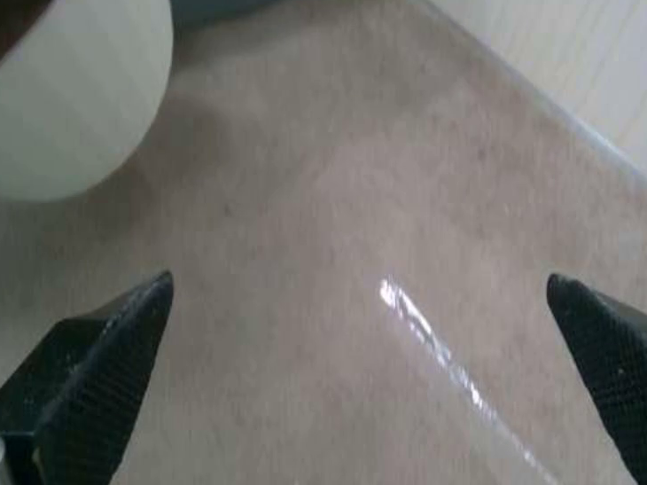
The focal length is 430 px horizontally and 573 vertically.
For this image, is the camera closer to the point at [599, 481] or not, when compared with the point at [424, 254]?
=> Yes
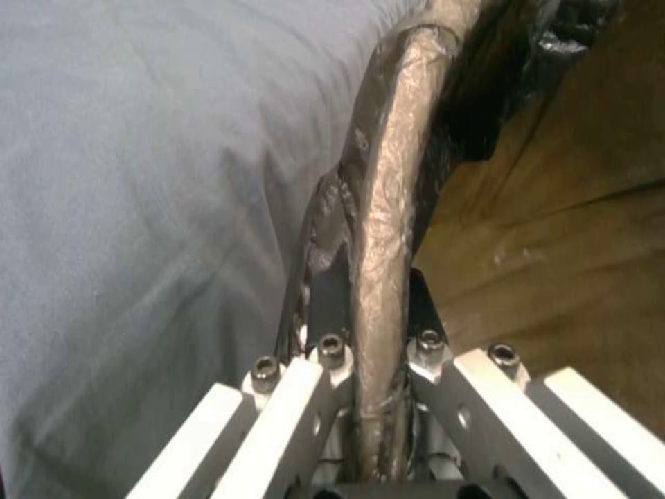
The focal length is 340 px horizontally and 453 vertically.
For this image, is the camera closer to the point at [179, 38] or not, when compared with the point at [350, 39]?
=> Yes
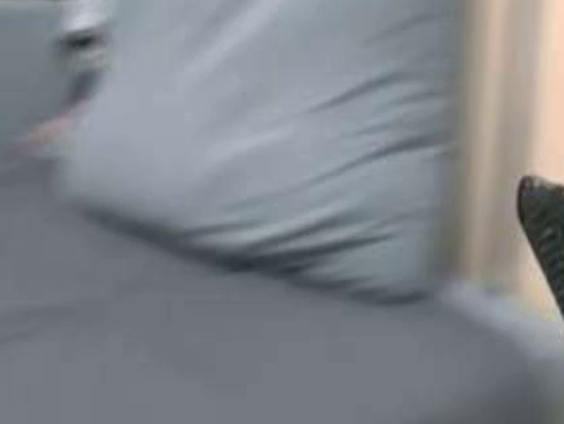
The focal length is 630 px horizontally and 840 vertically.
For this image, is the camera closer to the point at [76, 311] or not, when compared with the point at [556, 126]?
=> Yes
